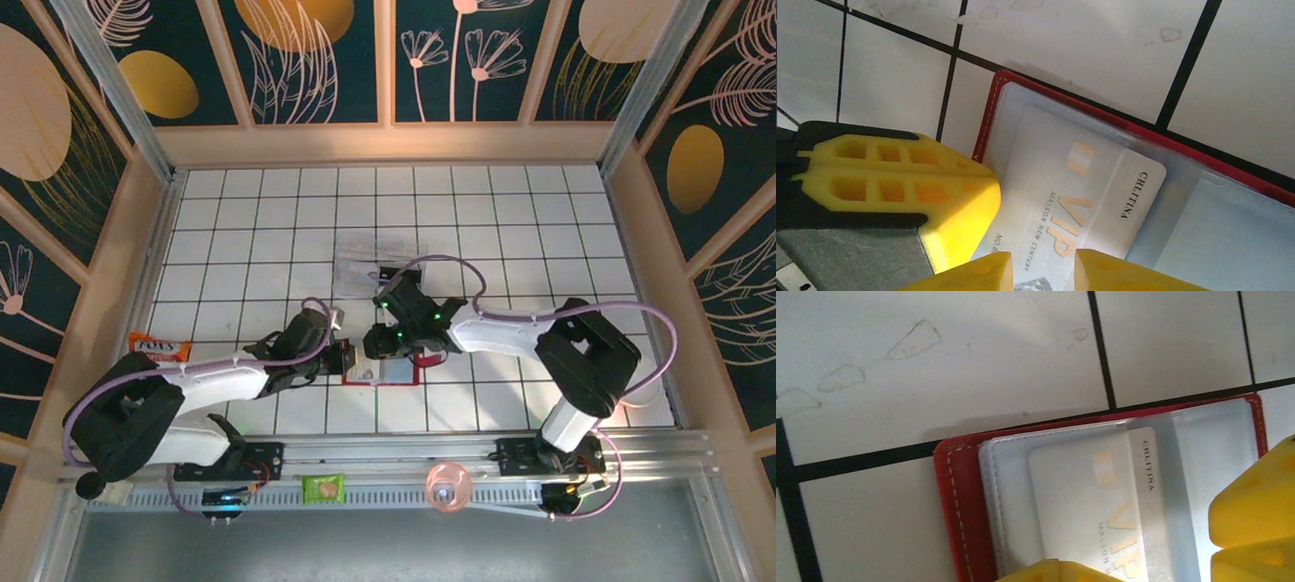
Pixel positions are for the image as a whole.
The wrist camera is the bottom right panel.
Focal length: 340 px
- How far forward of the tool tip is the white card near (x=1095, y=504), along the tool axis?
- Looking down the gripper's axis, the fingertips are behind the white card near (x=1095, y=504) by 0.019 m.
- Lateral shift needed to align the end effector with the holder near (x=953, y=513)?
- Taken left-right from the claw, the holder near (x=953, y=513) is located 0.027 m left.
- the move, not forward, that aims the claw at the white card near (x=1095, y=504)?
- Along its own axes, the gripper should go toward the white card near (x=1095, y=504) by 0.012 m right and 0.011 m up.
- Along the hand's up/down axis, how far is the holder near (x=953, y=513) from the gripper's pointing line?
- The TCP, moving up or down in the tool frame to center on the holder near (x=953, y=513), needs to go 0.018 m up.
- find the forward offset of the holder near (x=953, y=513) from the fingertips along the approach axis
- The along-axis distance from the fingertips to the holder near (x=953, y=513) works out to 0.005 m.
